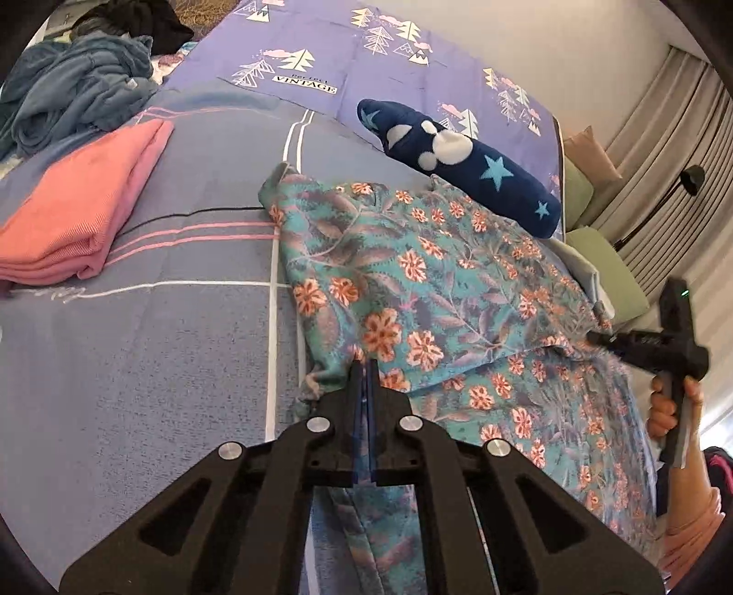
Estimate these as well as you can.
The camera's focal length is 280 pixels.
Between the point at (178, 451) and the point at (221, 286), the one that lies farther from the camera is the point at (221, 286).
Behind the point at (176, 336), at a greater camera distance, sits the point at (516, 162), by 75.6 cm.
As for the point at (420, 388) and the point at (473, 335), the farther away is the point at (473, 335).
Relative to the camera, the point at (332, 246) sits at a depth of 16.1 cm.
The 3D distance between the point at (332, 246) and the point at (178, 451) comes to 13.2 cm.
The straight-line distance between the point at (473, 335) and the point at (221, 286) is 14.5 cm.
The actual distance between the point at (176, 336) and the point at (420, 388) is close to 11.8 cm.
